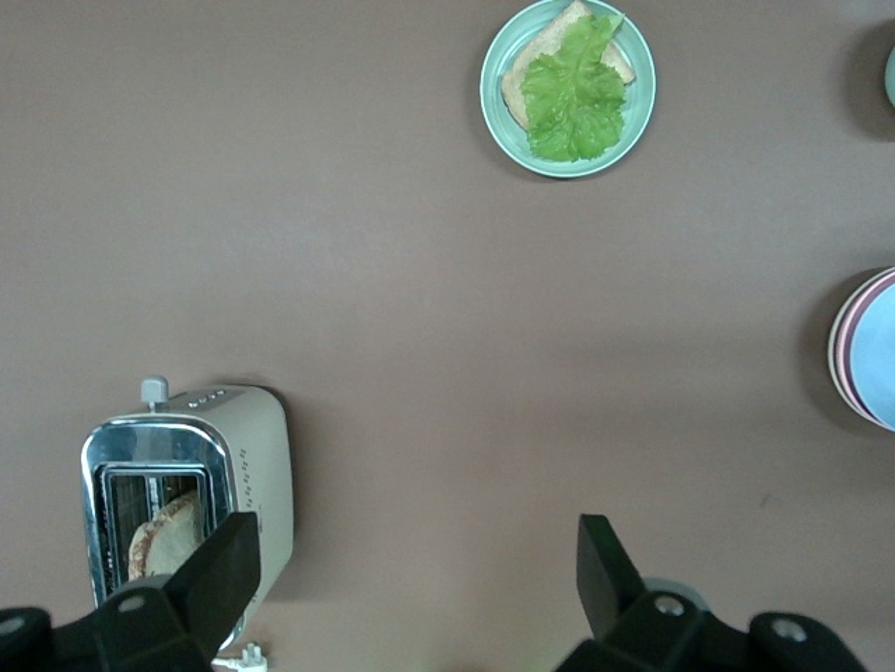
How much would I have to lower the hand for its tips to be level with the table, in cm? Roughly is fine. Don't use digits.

fifty-one centimetres

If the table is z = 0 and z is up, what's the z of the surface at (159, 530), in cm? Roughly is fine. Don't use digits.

twenty-one centimetres

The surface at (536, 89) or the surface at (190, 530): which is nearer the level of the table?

the surface at (536, 89)

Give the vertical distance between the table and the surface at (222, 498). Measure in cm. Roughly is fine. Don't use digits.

eighteen centimetres

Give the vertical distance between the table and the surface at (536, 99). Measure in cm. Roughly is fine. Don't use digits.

three centimetres

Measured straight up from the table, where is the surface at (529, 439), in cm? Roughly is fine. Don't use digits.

zero centimetres

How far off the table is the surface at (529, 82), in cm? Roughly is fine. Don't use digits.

three centimetres

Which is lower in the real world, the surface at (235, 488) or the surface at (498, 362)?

the surface at (498, 362)

